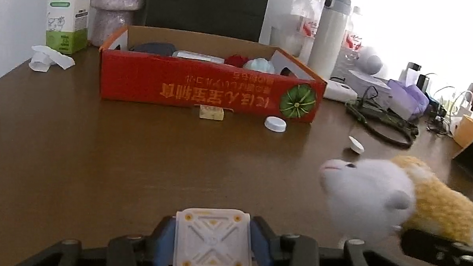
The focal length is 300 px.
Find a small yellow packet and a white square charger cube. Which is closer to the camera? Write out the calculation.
Small yellow packet: pixel (211, 112), depth ≈ 39.2 cm
White square charger cube: pixel (212, 244), depth ≈ 13.1 cm
Compare the depths: 13.1 < 39.2
Closer: white square charger cube
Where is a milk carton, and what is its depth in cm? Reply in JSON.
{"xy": [69, 1], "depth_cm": 48.7}
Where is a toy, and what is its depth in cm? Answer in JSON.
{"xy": [387, 198], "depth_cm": 14.4}
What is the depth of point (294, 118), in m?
0.444
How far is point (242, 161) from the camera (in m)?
0.323
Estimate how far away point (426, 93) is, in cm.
76.9
